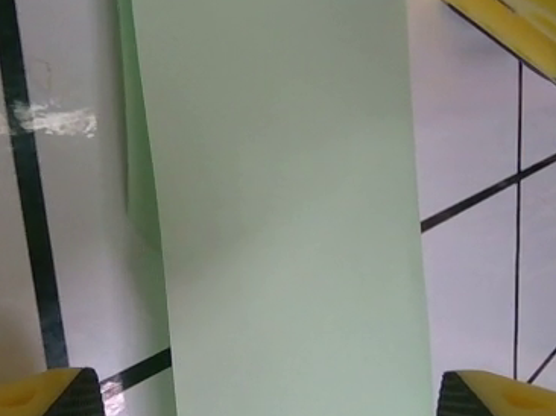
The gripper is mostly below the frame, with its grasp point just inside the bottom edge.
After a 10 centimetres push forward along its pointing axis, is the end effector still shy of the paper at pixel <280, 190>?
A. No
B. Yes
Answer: A. No
